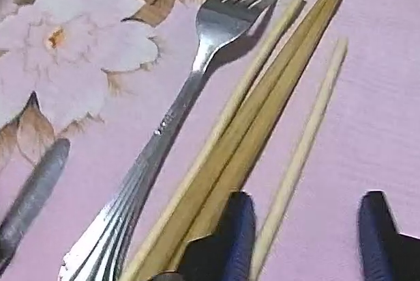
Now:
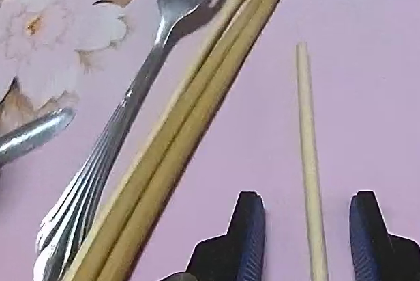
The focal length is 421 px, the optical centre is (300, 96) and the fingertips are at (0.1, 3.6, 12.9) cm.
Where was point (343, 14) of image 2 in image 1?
[387, 52]
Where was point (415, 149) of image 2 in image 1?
out of view
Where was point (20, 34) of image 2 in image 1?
[39, 46]
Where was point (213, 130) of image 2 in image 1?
[259, 169]
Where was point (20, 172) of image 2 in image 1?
[39, 201]
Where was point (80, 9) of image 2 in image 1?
[107, 24]
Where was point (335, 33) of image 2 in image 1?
[380, 72]
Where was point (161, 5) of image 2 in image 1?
[199, 30]
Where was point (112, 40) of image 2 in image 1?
[142, 62]
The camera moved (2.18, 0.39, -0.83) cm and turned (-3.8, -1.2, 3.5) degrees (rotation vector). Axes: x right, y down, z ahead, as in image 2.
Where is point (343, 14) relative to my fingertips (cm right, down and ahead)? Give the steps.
Same point in image 1: (387, 52)
Lens distortion: small
With the camera's turn undone = (387, 52) rotated by (3.8, 1.2, -3.5) degrees = (393, 18)
Parallax in x = 393 - 343 = 50 px
Pixels from centre = 393 - 300 = 93 px
Depth = (focal length · move right - pixels from centre · move ahead) / parallax = (421 · 2.18 - 93 · (-0.83)) / 50 = (917.78 - (-77.19)) / 50 = 994.97 / 50 = 19.9 cm
Right of the camera = (x - centre x) · depth / focal length = (343 - 300) · 19.9 / 421 = 2.0 cm
Down from the camera = (y - centre y) · depth / focal length = (14 - 96) · 19.9 / 421 = -3.9 cm
Offset = (right, down, depth) - fingertips = (2.0, -3.9, 19.9) - (0.1, 3.6, 12.9) = (1.9, -7.5, 7.0) cm
Between the fingers? no
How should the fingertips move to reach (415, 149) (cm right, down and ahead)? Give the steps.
Same point in image 1: out of view, so can't triangulate
Depth ≈ 14.8 cm
Right of the camera ≈ 4.2 cm
Down from the camera ≈ 1.9 cm
Offset = (right, down, depth) - fingertips = (4.2, 1.9, 14.8) - (0.1, 3.6, 12.9) = (4.1, -1.7, 1.9) cm
Between the fingers? no
